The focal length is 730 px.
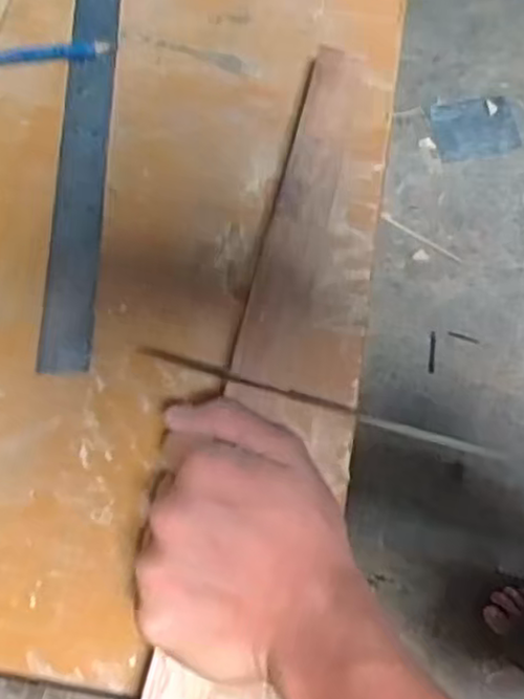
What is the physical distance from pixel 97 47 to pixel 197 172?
0.352ft

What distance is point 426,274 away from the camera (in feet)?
4.109

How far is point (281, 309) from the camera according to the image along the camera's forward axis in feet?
1.274

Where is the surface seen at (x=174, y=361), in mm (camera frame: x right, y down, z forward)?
(-45, 6, 388)

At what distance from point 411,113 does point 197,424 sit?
1177 millimetres

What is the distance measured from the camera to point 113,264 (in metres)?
0.407

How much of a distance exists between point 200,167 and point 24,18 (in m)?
0.160

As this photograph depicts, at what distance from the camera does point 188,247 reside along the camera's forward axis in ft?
1.333

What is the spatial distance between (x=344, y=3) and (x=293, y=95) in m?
0.079

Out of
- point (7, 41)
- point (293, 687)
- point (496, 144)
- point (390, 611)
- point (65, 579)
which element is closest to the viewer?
point (293, 687)

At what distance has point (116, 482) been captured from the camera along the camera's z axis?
1.207 ft

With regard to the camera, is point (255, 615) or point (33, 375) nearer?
point (255, 615)

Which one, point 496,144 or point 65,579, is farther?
point 496,144

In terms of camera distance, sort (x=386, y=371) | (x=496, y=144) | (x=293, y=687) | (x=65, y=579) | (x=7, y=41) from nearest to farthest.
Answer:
(x=293, y=687) → (x=65, y=579) → (x=7, y=41) → (x=386, y=371) → (x=496, y=144)

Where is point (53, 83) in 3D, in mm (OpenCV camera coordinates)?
(-125, -161, 451)

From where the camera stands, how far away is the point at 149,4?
0.468m

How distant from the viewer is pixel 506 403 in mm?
1179

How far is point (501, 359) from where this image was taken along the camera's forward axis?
3.934 ft

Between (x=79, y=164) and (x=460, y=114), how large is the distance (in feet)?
3.604

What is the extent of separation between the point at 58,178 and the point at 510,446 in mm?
932

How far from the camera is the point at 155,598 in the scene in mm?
300

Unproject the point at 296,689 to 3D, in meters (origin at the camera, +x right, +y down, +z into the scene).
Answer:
(0.014, 0.132, 0.284)

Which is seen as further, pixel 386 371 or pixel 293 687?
pixel 386 371
